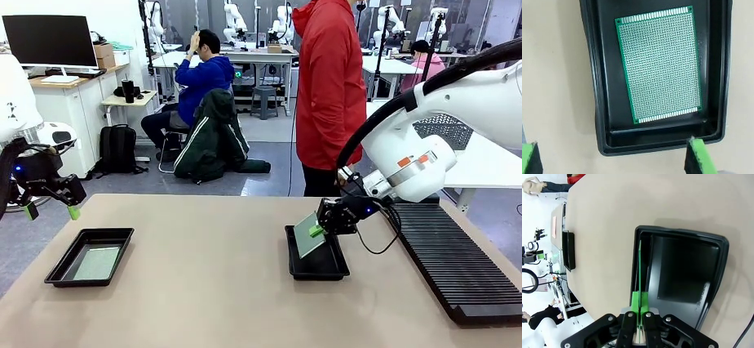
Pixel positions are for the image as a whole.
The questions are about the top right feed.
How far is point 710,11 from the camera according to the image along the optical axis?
0.873 feet

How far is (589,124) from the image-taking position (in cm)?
30.4

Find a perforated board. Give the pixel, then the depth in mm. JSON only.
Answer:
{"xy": [659, 65], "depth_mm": 285}

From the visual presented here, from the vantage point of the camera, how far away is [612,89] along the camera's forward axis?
28.9 centimetres

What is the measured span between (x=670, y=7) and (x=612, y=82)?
9.8cm

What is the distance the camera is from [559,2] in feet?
0.82

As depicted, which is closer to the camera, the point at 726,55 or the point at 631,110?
the point at 726,55

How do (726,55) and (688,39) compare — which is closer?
(726,55)

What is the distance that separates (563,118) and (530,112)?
3.9 cm

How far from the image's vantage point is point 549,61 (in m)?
0.27

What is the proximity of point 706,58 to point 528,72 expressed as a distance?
19.0cm

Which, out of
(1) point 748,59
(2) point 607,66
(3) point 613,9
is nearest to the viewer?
(3) point 613,9

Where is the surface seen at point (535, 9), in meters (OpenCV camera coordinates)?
(-0.101, -0.076, 0.248)

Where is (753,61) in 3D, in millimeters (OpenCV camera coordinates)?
(137, -28, 302)

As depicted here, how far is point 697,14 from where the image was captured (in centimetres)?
26.8

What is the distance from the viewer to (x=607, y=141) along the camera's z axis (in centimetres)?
28.5

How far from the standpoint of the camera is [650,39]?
273mm

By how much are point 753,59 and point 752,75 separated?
2.0 cm
